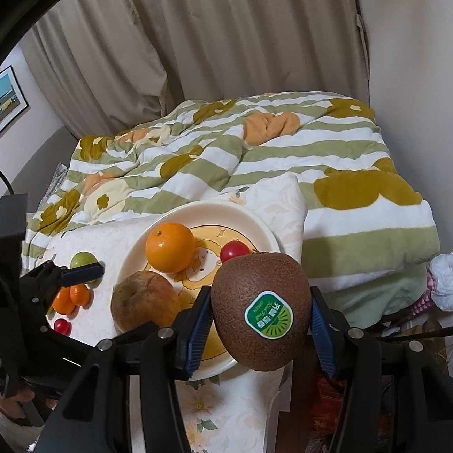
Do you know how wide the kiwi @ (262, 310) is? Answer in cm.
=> 4.6 centimeters
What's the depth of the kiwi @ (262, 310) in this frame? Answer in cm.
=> 8.7 centimeters
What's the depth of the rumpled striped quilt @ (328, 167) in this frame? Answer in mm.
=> 510 millimeters
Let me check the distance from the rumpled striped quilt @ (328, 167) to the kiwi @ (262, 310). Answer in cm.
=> 50.7 centimeters
